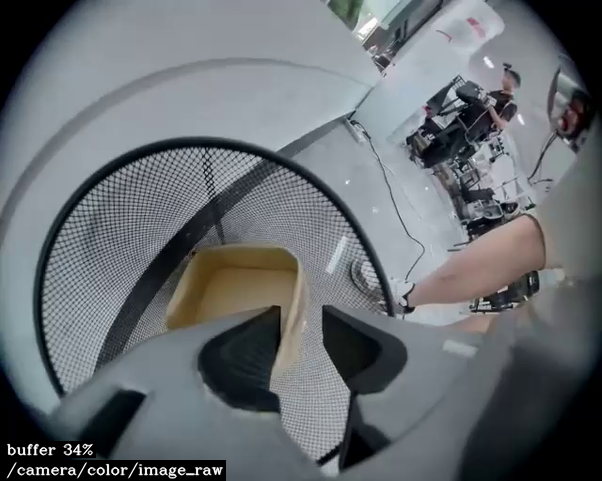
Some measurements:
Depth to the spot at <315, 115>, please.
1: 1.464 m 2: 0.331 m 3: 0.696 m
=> 2
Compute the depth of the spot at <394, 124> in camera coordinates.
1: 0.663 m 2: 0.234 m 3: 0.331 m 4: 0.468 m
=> 1
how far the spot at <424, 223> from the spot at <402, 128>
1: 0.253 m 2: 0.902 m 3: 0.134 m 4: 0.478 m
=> 2
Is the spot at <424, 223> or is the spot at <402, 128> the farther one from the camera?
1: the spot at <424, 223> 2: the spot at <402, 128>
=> 2
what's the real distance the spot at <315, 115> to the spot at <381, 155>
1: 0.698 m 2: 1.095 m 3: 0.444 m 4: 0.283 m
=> 1
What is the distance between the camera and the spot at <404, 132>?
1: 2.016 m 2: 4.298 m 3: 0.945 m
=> 3
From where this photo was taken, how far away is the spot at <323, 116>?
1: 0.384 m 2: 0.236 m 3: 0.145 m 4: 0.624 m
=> 1
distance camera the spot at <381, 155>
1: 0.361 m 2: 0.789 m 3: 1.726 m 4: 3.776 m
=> 2
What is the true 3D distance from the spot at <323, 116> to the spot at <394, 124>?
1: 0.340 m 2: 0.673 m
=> 2
